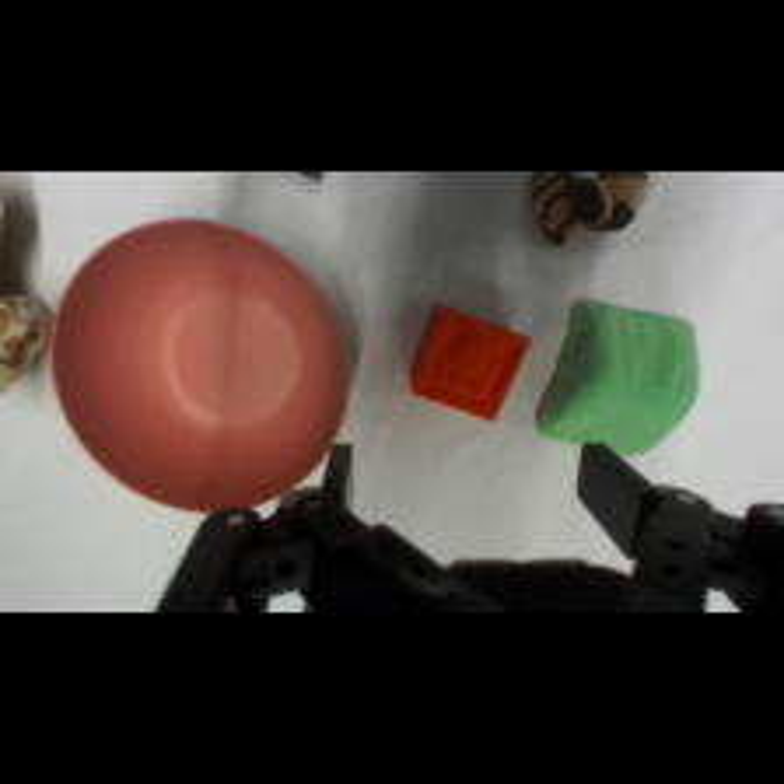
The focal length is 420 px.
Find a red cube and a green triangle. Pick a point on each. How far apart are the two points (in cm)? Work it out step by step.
Red cube: pixel (470, 362), depth ≈ 25.6 cm
Green triangle: pixel (621, 376), depth ≈ 25.4 cm
Gap in the image plane ≈ 9.0 cm
Depth gap = 25.6 - 25.4 = 0.2 cm
Distance = sqrt(gap in the image plane^2 + depth gap^2) = sqrt(9.0^2 + 0.2^2) = 9.0 cm
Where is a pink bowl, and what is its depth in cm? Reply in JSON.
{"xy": [197, 365], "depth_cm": 30.5}
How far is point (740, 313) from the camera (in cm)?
29.2
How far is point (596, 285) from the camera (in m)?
0.289
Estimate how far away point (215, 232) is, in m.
0.239
